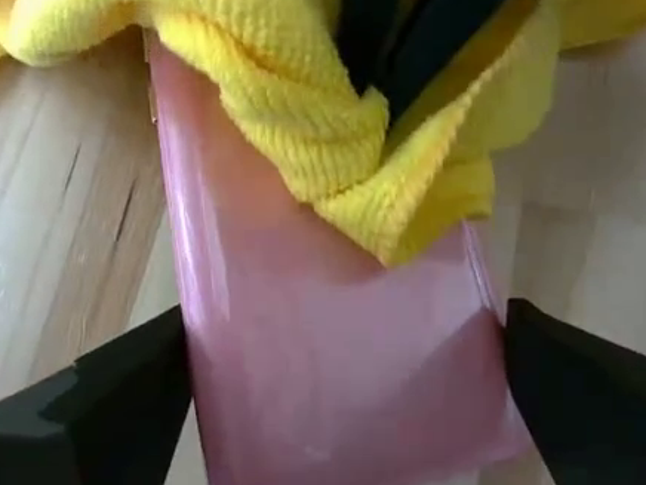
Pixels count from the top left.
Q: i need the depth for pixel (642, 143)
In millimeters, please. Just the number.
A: 128
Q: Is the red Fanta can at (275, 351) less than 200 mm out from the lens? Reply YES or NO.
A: No red Fanta can in view.
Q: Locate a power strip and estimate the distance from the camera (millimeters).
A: Not in view.
